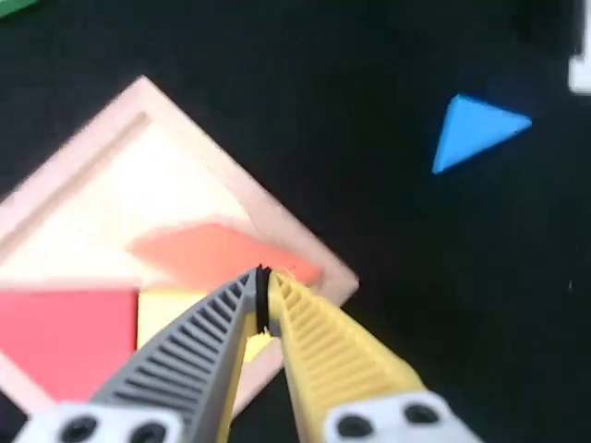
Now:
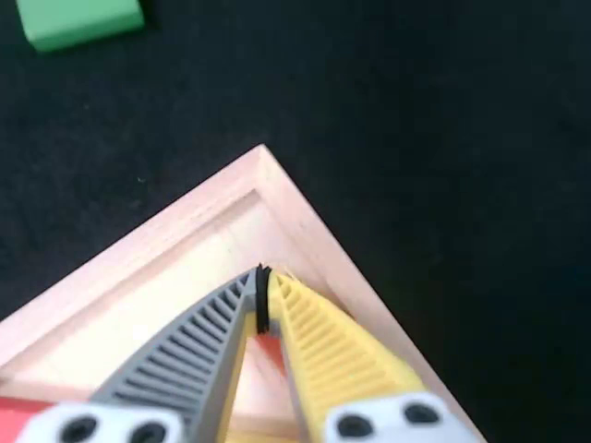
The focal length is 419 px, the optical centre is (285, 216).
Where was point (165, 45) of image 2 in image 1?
[65, 14]
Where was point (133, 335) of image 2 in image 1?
[74, 236]
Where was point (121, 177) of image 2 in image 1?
[46, 120]
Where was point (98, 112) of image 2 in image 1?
[21, 73]
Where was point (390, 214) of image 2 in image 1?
[259, 119]
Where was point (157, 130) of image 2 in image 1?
[68, 80]
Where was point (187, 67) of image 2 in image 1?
[85, 28]
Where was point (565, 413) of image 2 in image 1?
[416, 249]
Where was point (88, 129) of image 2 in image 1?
[15, 87]
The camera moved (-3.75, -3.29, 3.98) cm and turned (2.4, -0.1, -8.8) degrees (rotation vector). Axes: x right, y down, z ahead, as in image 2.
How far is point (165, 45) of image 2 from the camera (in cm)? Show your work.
In image 1: (65, 14)
Lens distortion: small
With the camera's turn undone = (65, 14) rotated by (-2.4, 0.1, 8.8) degrees = (102, 5)
Disparity in x = 102 - 165 = -63 px
Pixels from centre = 102 - 285 = -183 px
Depth = (focal length * move right - pixels from centre * move ahead) / disparity = (419 * (-3.75) - (-183) * 3.98) / (-63) = (-1571.25 - (-728.34)) / (-63) = -842.91 / (-63) = 13.4 cm
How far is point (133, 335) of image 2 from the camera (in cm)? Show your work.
In image 1: (74, 236)
Lens distortion: small
With the camera's turn undone = (74, 236) rotated by (-2.4, 0.1, 8.8) degrees = (73, 221)
Disparity in y = 221 - 335 = -114 px
Pixels from centre = 221 - 216 = 5 px
Depth = (focal length * move down - pixels from centre * move ahead) / disparity = (419 * (-3.29) - 5 * 3.98) / (-114) = (-1378.51 - 19.9) / (-114) = -1398.41 / (-114) = 12.3 cm
